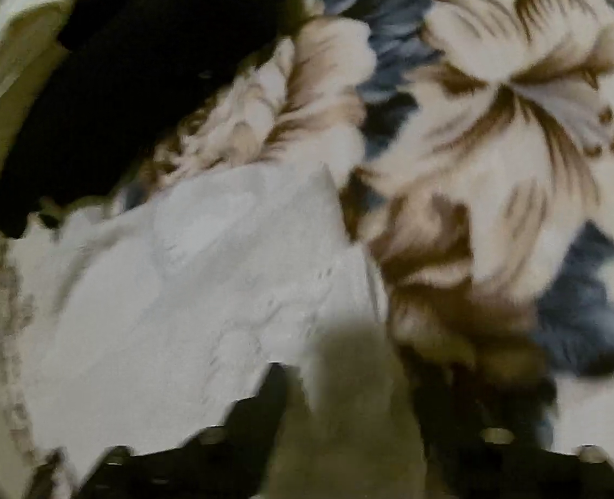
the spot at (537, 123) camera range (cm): 10.8
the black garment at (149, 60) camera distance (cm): 17.8
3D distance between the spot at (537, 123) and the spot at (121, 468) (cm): 18.3
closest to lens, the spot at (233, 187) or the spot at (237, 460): spot at (237, 460)
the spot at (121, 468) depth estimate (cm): 5.8
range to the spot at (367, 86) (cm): 16.3
